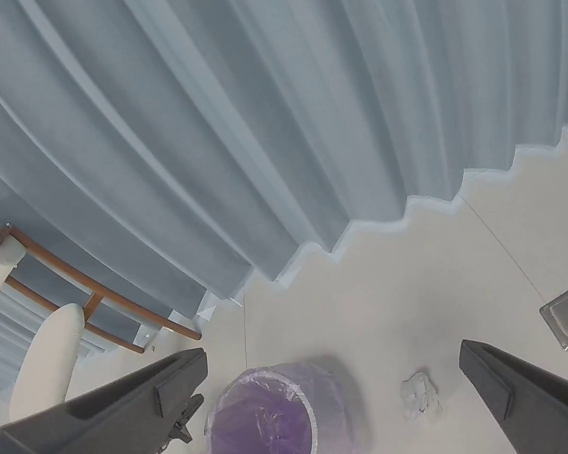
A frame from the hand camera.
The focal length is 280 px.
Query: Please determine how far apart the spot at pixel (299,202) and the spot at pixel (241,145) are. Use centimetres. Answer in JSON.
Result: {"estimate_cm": 20.1}
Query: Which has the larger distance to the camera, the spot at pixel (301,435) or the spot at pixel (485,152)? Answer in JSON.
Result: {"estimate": "spot at pixel (485,152)"}
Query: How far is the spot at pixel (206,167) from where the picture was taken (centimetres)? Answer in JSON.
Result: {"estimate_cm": 65.1}
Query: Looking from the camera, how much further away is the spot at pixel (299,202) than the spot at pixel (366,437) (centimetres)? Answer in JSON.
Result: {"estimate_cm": 20.0}
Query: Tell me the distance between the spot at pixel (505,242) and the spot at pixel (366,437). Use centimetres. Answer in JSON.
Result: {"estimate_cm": 59.0}
